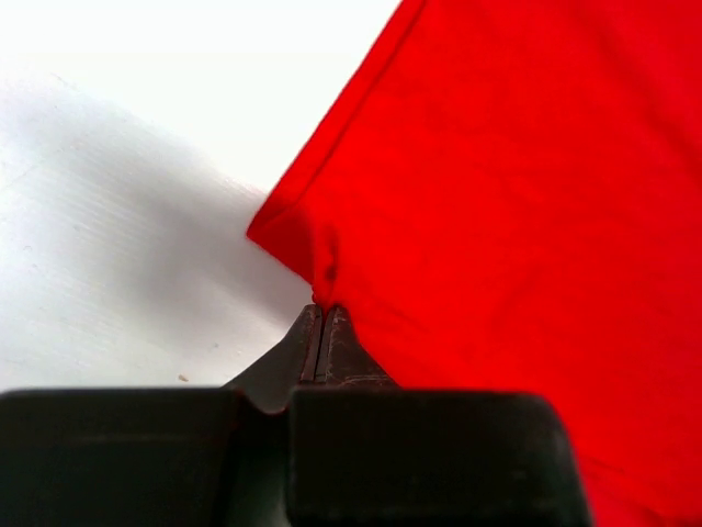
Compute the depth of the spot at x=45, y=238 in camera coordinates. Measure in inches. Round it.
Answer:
About 9 inches.
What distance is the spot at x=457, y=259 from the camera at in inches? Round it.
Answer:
About 11 inches.
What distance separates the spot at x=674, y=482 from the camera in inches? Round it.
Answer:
About 17 inches.
